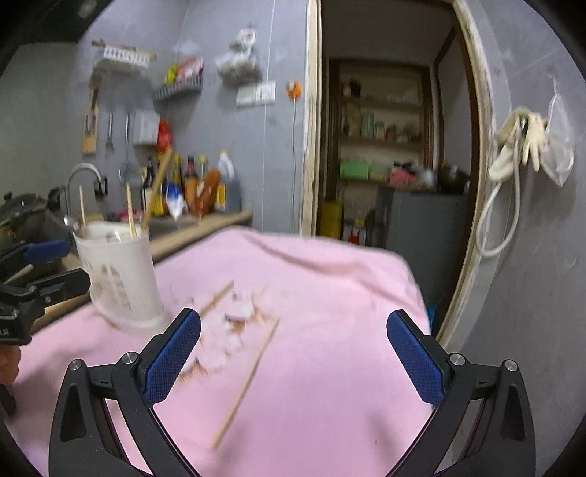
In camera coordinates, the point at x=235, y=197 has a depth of 34.1 in.
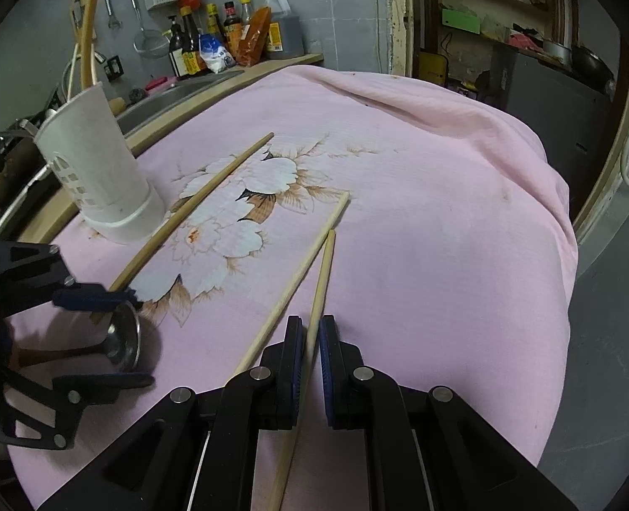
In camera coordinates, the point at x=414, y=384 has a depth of 3.9 in.
